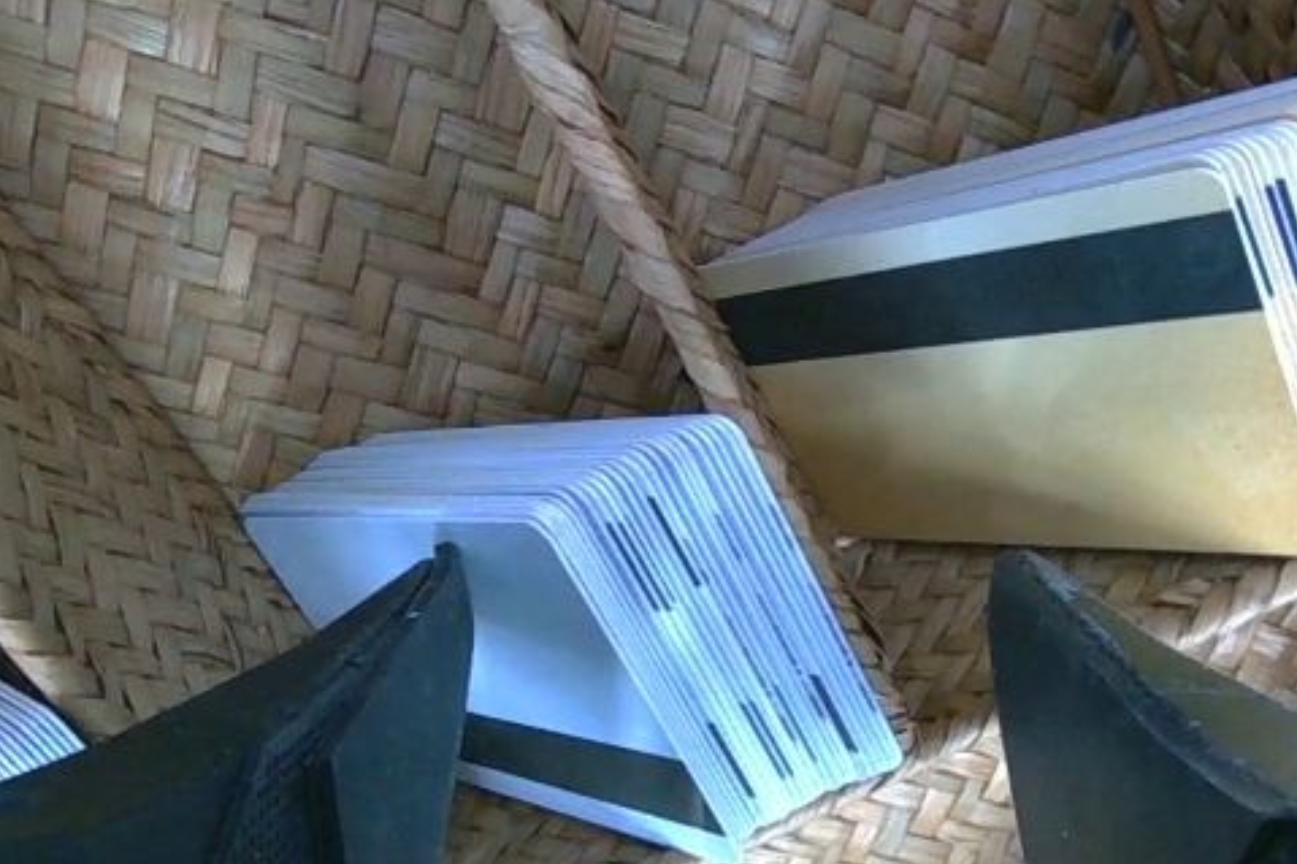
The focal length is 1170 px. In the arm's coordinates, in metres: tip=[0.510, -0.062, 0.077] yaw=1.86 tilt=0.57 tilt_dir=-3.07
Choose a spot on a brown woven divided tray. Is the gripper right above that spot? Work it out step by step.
Brown woven divided tray: at (182, 131)
Spot straight below the gripper: (731, 582)
Error right in the image ~ -0.076 m
Error up in the image ~ 0.052 m
Image right, in the arm's axes = (cos(yaw), sin(yaw)) = (cos(1.86), sin(1.86)) = (-0.285, 0.958)
Image up, in the arm's axes = (-sin(yaw), cos(yaw)) = (-0.958, -0.285)
Move = error right * image right + error up * image up = -0.076 * (-0.285, 0.958) + 0.052 * (-0.958, -0.285) = (-0.028, -0.088) m
New position = tip + move = (0.510, -0.062) + (-0.028, -0.088) = (0.482, -0.150) m
Distance to move = sqrt((-0.028)**2 + (-0.088)**2) = 0.092 m
Lined up (within 0.02 m)? 0.092 >= 0.02, so no
